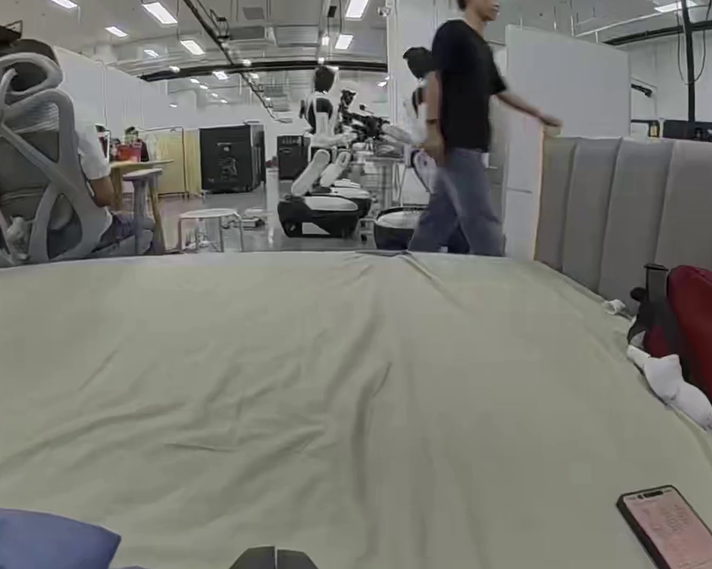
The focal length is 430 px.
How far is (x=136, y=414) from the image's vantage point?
15.25 inches

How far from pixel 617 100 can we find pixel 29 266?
3605mm

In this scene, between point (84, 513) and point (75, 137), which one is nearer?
point (84, 513)

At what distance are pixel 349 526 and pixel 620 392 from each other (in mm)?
405

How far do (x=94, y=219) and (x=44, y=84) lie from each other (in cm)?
47.9

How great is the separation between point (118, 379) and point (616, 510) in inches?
21.17

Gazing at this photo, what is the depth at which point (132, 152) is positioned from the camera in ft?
6.025

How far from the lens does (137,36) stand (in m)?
6.440

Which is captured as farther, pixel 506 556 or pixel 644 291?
pixel 644 291

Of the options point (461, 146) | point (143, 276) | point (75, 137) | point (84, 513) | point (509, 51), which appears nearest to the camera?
point (84, 513)

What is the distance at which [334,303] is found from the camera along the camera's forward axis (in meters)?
0.734

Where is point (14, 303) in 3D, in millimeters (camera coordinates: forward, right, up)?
(715, -704, -10)

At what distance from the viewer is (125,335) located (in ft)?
1.877

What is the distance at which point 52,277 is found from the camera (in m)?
0.892

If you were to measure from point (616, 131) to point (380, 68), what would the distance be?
16.847 ft

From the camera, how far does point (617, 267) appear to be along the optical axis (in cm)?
81.0

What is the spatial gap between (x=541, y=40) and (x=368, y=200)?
6.878ft

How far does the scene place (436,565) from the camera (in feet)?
0.810

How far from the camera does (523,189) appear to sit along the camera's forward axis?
9.842 feet

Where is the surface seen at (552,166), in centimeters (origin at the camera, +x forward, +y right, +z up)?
(105.9, 51.5, 31.8)

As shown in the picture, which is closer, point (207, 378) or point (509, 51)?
point (207, 378)

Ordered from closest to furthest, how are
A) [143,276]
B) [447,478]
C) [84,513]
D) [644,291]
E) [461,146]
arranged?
[84,513] < [447,478] < [644,291] < [143,276] < [461,146]

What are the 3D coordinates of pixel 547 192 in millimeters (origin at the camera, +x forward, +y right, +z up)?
(1091, 511, 255)
